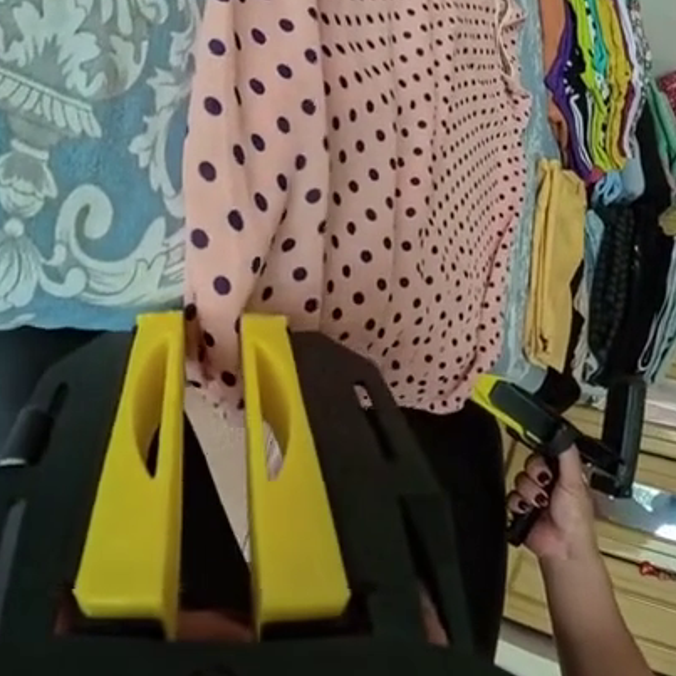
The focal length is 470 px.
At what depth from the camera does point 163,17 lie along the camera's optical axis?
0.163 metres

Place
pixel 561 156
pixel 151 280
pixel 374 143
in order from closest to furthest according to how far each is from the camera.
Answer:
1. pixel 151 280
2. pixel 374 143
3. pixel 561 156

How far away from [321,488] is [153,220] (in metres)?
0.136

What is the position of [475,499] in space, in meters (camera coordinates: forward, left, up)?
(0.573, -0.179, -0.197)

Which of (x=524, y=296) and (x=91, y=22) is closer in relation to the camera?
(x=91, y=22)

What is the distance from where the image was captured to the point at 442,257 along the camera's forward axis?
41.7cm

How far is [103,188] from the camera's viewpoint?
151 mm

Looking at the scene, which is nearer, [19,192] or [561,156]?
[19,192]

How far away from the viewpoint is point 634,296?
118.5 cm

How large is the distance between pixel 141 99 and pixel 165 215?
0.048m

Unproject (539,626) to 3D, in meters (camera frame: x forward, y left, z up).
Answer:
(1.805, -0.958, -1.232)

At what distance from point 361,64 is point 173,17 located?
0.458 ft

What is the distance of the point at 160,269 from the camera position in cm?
18.1

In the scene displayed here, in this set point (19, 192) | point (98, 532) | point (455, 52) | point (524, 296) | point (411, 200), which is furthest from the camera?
point (524, 296)

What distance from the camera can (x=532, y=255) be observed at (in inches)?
32.72

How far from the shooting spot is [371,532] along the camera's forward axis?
0.247ft

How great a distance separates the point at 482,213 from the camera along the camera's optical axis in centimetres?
52.8

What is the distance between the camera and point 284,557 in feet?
0.226

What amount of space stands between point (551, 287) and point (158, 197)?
0.841 meters

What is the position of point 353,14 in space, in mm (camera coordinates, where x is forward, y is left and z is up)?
(271, -21, 210)

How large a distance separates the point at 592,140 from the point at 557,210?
325 mm

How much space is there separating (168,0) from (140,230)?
0.105m

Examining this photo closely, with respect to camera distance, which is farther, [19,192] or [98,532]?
[19,192]
